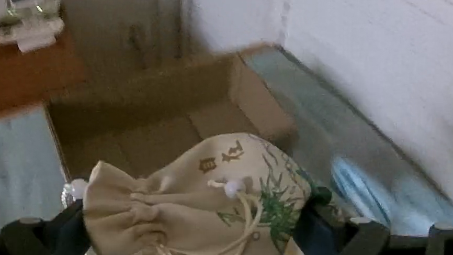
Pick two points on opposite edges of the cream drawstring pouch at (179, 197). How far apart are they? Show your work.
Physical size: about 7.0 cm
Edge pixels: (90, 179), (296, 221)
Apparent size = sqrt((296 - 90)^2 + (221 - 179)^2) = 210 px
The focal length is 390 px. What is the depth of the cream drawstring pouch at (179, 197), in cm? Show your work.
Distance = focal length * physical size / apparent size = 390 * 7.0 / 210 = 13.0 cm
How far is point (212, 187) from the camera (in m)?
0.13
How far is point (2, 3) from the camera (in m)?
0.76
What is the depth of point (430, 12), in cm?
35.1
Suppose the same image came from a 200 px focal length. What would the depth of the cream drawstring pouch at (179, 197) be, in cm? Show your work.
Distance = focal length * physical size / apparent size = 200 * 7.0 / 210 = 6.7 cm
